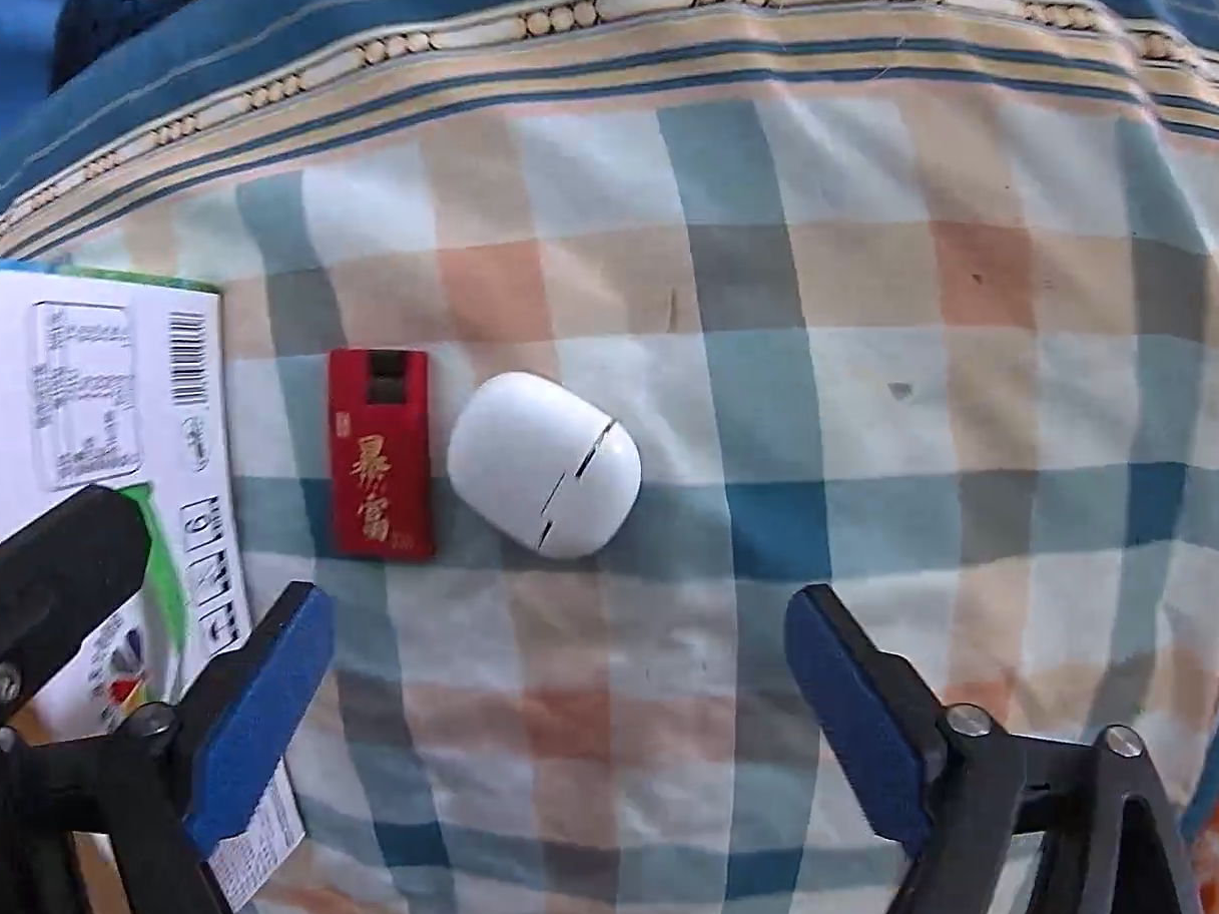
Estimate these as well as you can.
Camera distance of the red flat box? Roughly 19.4 centimetres.
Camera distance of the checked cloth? Roughly 16.2 centimetres.
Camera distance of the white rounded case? Roughly 17.4 centimetres.
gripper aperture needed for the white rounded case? Roughly 5.8 centimetres.
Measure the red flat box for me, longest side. Roughly 7.0 centimetres.
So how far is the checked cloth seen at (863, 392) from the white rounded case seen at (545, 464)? Roughly 9.4 centimetres.
